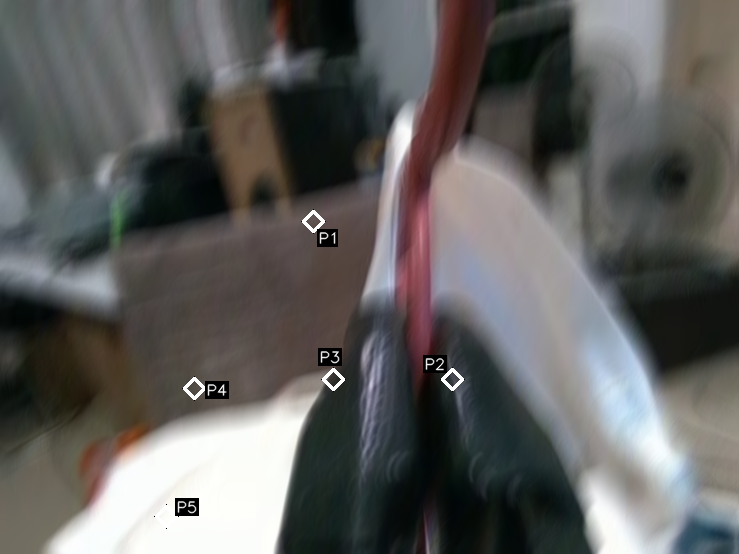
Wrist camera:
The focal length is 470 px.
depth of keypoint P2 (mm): 68
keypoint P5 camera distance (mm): 253
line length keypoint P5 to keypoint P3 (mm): 238
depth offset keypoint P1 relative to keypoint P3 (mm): 525
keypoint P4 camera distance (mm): 540
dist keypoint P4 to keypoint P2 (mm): 531
